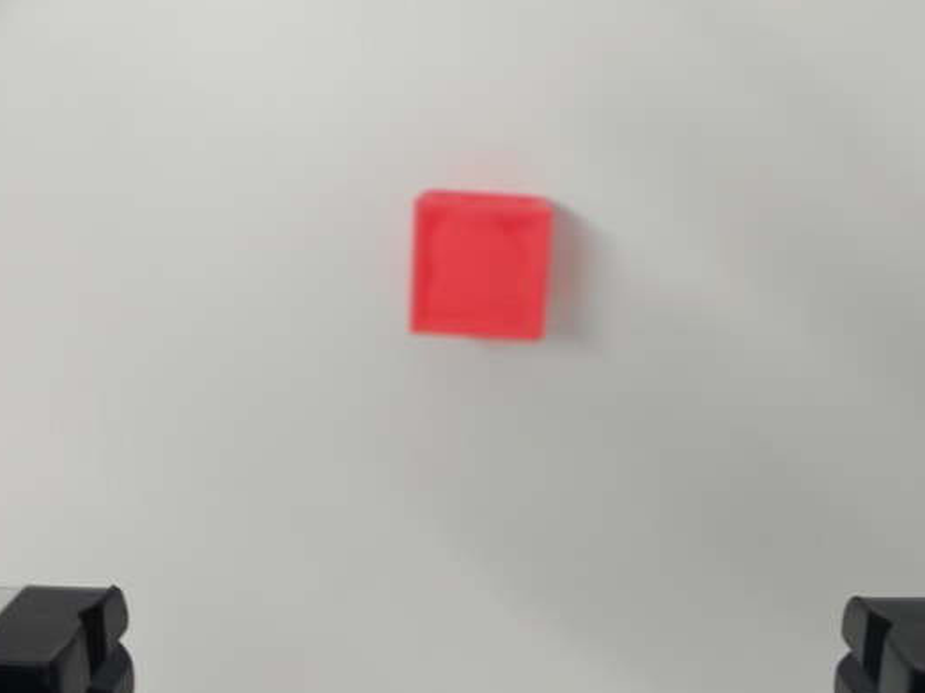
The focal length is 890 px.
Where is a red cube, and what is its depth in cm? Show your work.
Position in the image: (482, 245)
Edges: (415, 261), (546, 269)
Size in the image = √((546 − 415)² + (269 − 261)²) = 131 px
Real size ≈ 5.2 cm
Depth = focal length × real size ÷ size in the image = 890 × 5.2 ÷ 131 = 35.3 cm
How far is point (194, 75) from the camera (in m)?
0.386
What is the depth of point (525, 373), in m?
0.425
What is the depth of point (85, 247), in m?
0.405
